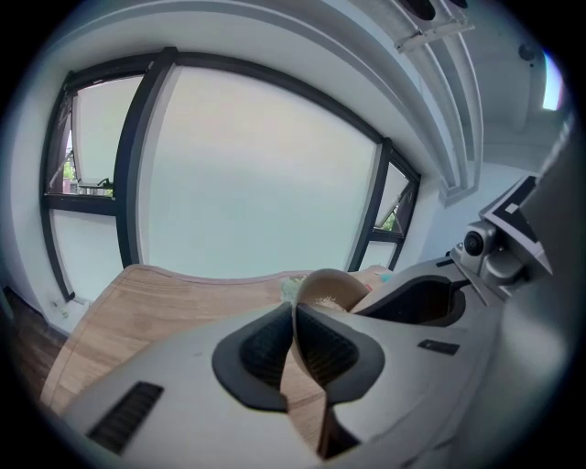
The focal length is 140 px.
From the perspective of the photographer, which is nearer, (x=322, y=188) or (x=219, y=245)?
(x=219, y=245)

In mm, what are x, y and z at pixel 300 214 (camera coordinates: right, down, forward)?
(59, -105, 894)

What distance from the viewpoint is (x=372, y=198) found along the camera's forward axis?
106.9 centimetres

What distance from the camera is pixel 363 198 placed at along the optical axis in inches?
42.99

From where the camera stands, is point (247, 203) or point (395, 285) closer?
point (395, 285)

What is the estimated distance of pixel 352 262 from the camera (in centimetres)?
119.8

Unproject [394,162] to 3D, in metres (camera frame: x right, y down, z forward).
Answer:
(1.050, -0.702, 1.140)

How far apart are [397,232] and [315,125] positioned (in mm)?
1529

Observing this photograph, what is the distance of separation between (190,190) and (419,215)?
2275 millimetres

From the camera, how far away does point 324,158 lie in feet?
2.770

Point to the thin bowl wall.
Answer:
[329,288]

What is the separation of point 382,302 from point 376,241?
1.438 meters

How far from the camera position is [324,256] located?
3.575 feet

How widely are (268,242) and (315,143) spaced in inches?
27.59

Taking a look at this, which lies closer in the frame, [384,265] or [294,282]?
[294,282]

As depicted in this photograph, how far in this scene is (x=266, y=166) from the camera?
2.365ft

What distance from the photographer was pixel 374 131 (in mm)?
878

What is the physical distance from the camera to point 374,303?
8.9 cm
